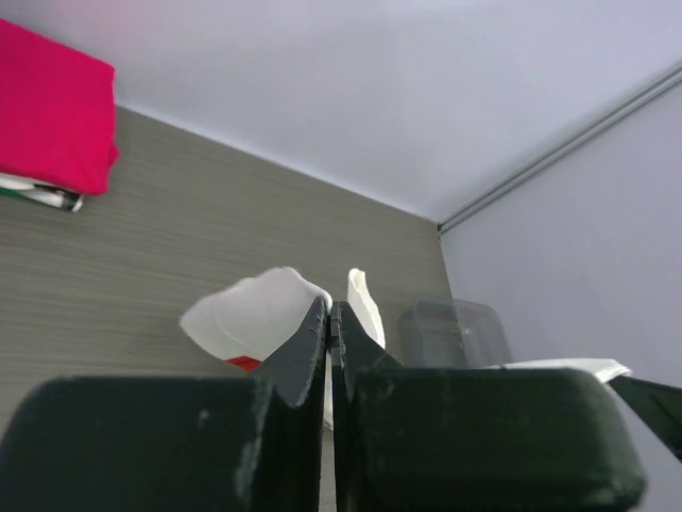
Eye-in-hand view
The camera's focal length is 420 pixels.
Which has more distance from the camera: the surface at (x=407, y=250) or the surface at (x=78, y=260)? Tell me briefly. The surface at (x=407, y=250).
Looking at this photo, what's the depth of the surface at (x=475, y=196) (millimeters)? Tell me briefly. Roughly 1160 mm from the viewpoint.
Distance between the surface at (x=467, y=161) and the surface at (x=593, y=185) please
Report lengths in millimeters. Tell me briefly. 282 mm
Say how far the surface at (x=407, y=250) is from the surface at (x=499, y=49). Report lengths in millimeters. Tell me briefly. About 499 mm, straight-line.
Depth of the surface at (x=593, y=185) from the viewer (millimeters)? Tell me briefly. 930 mm or so.
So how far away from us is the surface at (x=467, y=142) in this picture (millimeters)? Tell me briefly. The depth is 961 mm.
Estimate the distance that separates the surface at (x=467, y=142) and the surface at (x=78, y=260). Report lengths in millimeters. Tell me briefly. They're about 808 mm apart.
